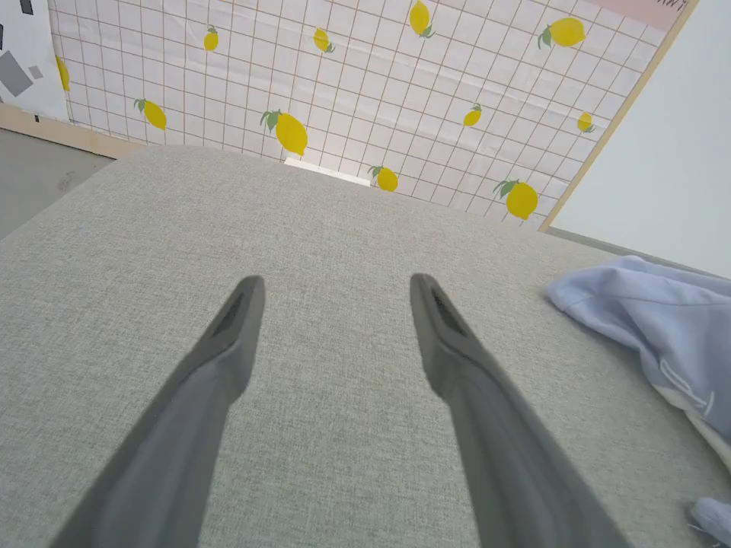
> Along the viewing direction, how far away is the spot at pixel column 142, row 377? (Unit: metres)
0.176 metres
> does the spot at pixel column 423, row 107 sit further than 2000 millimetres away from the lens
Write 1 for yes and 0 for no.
0
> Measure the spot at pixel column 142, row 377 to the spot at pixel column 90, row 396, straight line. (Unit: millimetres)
23 millimetres
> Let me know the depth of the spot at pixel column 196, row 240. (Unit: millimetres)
262 millimetres
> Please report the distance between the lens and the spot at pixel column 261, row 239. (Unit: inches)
11.1 inches
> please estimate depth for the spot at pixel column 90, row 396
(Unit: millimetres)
162 millimetres
